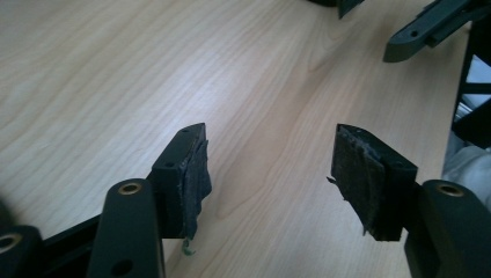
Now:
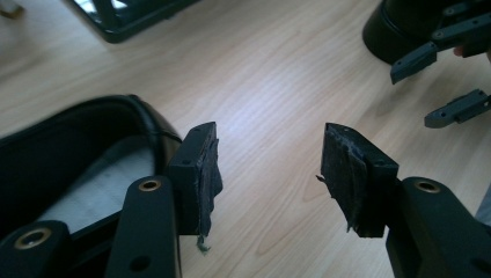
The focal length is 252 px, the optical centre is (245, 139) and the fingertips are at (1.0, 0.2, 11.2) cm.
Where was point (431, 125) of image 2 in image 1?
[392, 58]
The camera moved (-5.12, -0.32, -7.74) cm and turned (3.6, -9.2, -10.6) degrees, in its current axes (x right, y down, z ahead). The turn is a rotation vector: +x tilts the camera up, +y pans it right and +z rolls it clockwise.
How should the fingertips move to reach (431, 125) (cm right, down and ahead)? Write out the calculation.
In image 1: (392, 58)
Lens distortion: too large to triangulate
Depth by eye ≈ 20.3 cm
Right of the camera = (x − centre x) × depth ÷ focal length = (431 − 245) × 20.3 ÷ 252 = 15.0 cm
Down from the camera = (y − centre y) × depth ÷ focal length = (125 − 139) × 20.3 ÷ 252 = -1.1 cm
From the fingertips = (right, down, depth) − fingertips = (15.0, -1.1, 20.3) − (1.0, 0.2, 11.2) = (14.0, -1.3, 9.1) cm
Between the fingers? no
